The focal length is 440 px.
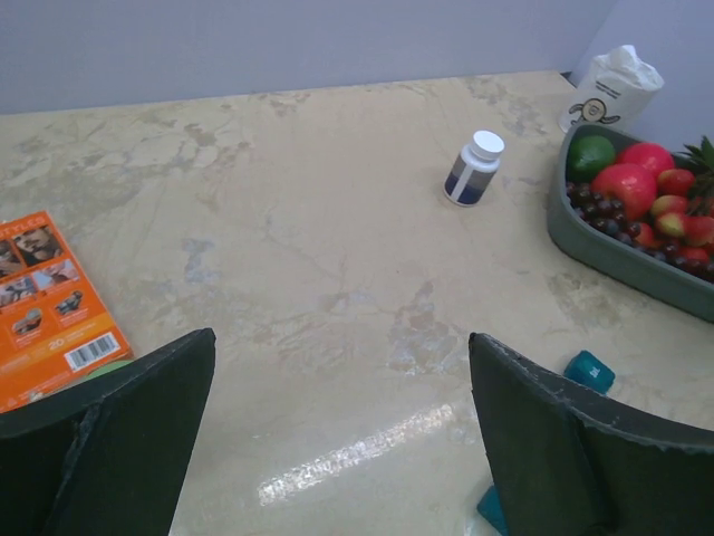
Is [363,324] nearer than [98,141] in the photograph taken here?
Yes

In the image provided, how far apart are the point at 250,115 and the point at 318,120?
9.3cm

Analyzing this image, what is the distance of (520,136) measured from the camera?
689 mm

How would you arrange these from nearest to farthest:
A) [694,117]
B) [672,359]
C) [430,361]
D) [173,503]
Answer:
1. [173,503]
2. [430,361]
3. [672,359]
4. [694,117]

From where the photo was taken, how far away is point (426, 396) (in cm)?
40.2

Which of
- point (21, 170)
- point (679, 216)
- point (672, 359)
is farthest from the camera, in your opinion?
point (679, 216)

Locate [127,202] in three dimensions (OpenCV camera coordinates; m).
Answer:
(-0.251, -0.073, 0.458)

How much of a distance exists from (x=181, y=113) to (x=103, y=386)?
54.7 centimetres

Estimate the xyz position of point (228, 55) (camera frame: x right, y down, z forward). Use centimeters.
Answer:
(-17.5, -27.9, 55.6)

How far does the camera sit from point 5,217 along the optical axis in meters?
0.418

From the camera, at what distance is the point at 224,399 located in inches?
14.29

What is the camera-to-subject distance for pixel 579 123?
62.6 centimetres

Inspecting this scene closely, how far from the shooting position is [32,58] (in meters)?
0.467

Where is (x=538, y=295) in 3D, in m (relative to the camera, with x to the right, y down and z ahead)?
(0.202, 0.028, 0.502)

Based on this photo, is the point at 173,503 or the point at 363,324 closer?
the point at 173,503

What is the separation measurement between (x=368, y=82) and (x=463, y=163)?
0.858 ft

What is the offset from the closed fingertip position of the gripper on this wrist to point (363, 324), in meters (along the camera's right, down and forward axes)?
(0.007, 0.028, 0.284)

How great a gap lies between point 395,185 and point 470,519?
14.89 inches

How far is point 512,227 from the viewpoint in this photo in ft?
1.842

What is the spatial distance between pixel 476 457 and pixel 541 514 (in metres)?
0.317

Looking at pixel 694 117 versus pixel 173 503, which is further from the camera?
pixel 694 117

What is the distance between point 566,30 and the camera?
790 mm

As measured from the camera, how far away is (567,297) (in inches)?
20.11

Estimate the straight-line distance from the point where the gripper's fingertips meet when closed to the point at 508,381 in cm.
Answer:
5.9

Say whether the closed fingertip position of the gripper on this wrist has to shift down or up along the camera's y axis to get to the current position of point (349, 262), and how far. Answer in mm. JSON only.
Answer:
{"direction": "up", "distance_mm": 34}

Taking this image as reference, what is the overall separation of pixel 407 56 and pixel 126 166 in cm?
44.8

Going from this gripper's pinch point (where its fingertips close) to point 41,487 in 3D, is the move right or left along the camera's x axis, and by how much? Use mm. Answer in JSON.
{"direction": "left", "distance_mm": 43}
